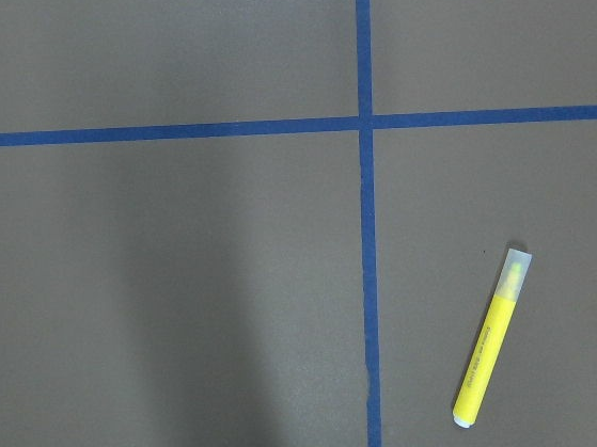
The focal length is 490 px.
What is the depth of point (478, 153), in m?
0.355
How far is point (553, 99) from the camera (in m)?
0.350
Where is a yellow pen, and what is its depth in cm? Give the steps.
Location: (484, 356)
Opposite edges: (460, 426), (521, 252)
Apparent size = sqrt((521 - 460)^2 + (426 - 252)^2) = 184 px
True size ≈ 13.3 cm
Distance from the camera = focal length * true size / apparent size = 490 * 13.3 / 184 = 35.4 cm
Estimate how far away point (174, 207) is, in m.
0.370
